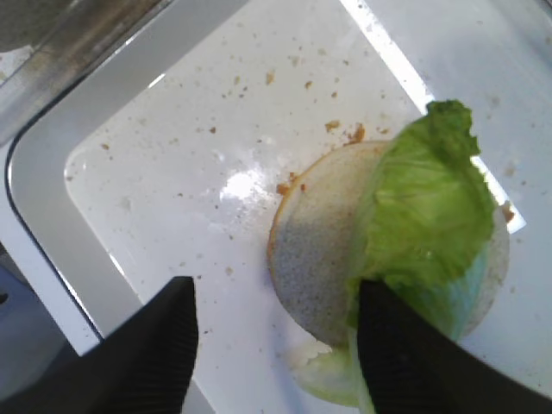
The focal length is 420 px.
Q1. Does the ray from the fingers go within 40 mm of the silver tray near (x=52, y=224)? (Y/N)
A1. N

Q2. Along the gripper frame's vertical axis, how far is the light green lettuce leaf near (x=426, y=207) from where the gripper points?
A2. 25 mm up

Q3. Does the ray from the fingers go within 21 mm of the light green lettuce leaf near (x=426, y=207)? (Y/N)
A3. N

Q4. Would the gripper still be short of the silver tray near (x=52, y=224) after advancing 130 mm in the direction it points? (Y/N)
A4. N

